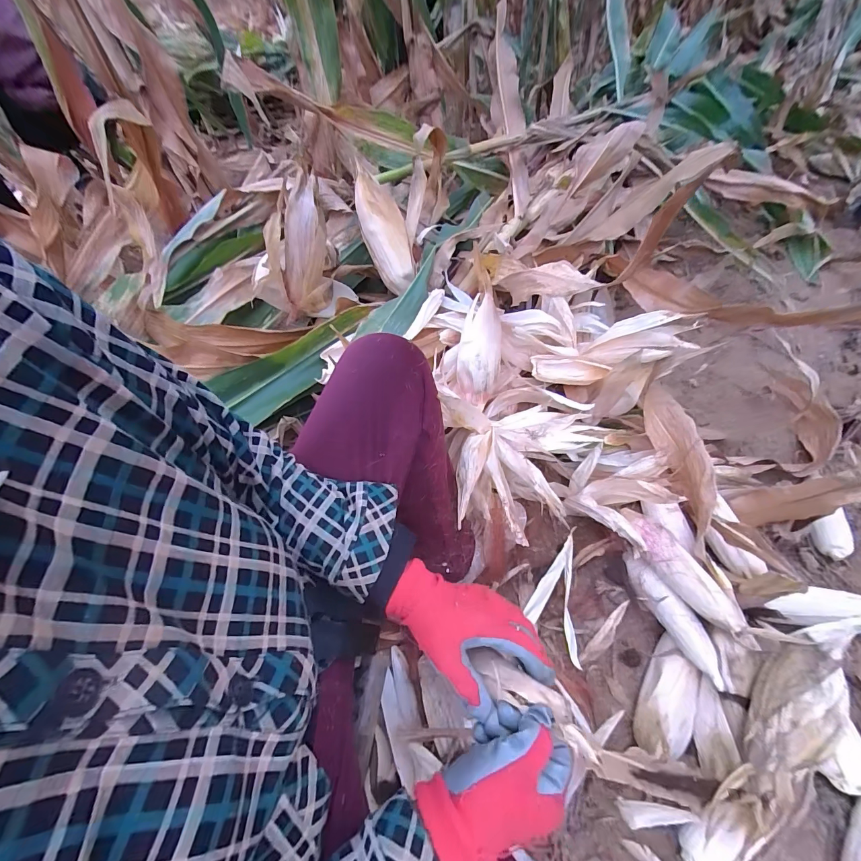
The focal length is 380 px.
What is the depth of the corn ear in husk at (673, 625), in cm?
58.9
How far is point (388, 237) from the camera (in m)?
0.739
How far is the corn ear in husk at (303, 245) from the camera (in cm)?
65.3
